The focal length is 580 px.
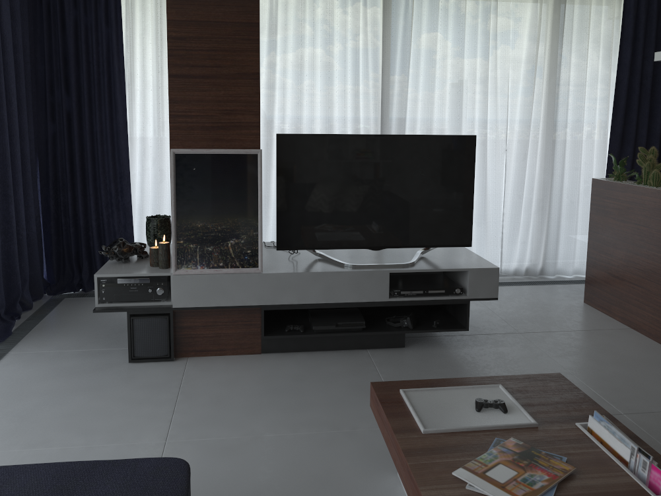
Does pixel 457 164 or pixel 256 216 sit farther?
pixel 457 164

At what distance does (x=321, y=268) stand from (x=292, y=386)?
2.35 ft

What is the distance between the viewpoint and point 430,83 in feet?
15.5

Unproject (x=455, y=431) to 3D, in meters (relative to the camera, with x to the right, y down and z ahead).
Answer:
(0.42, 0.61, 2.01)

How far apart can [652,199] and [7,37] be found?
4.31 m

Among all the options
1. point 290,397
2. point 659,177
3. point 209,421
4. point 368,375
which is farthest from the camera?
point 659,177

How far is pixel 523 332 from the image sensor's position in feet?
12.8

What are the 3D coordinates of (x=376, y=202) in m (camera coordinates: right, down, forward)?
(0.28, -0.28, 3.56)

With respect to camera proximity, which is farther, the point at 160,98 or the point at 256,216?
the point at 160,98

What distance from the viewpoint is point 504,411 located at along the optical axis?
212cm

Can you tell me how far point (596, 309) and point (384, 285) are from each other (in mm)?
1921

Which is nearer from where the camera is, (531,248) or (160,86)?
(160,86)

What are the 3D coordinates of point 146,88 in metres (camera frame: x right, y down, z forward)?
(-1.45, -1.26, 4.51)

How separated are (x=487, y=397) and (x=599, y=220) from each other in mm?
2595

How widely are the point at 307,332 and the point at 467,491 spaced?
6.15 ft

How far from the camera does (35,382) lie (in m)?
3.11

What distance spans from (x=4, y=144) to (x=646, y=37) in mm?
5106

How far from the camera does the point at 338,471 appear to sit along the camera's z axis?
7.80 ft

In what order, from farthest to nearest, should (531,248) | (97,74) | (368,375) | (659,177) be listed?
(531,248), (97,74), (659,177), (368,375)

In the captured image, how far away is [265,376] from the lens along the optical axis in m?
3.21

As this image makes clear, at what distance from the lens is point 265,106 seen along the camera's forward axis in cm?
467

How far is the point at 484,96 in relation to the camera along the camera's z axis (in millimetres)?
4817

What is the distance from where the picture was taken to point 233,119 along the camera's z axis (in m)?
3.19
